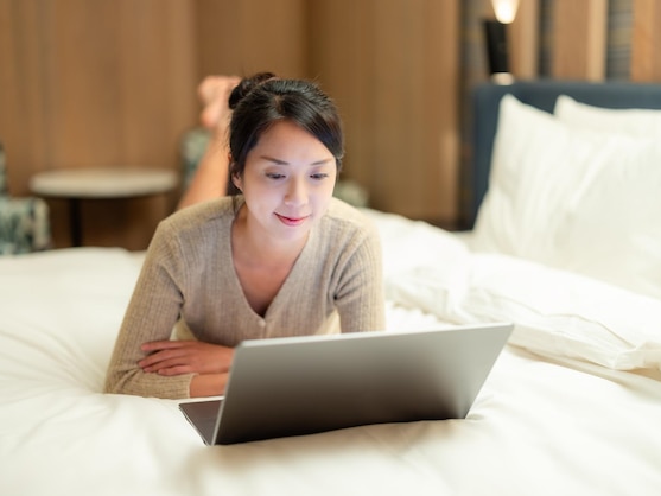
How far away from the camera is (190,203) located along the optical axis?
2.51 m

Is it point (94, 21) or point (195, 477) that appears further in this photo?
point (94, 21)

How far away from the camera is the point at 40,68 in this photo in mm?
4227

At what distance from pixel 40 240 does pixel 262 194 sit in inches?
96.0

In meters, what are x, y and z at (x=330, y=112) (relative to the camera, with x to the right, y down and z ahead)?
(0.00, -0.23, 1.52)

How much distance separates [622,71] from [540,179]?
665mm

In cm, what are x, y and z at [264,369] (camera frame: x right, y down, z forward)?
(-9, 16, 114)

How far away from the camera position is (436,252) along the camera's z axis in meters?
2.52

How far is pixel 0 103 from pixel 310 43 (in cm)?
175

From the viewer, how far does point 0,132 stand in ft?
13.8

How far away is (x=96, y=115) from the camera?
4402 mm

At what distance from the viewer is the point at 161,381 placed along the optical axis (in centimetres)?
158

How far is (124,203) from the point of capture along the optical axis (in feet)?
14.9

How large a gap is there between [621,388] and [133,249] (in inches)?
136

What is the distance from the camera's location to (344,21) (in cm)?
461

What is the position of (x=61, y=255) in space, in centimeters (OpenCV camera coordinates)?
(-79, 2, 263)

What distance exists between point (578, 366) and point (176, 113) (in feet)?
11.0

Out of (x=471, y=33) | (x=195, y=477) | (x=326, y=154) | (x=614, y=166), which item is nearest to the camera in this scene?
(x=195, y=477)

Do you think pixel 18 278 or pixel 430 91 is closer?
pixel 18 278

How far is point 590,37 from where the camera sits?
9.38ft

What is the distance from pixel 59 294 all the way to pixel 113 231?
7.75 ft

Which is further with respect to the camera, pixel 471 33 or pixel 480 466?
pixel 471 33

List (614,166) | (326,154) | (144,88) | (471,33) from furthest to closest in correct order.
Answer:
(144,88) → (471,33) → (614,166) → (326,154)
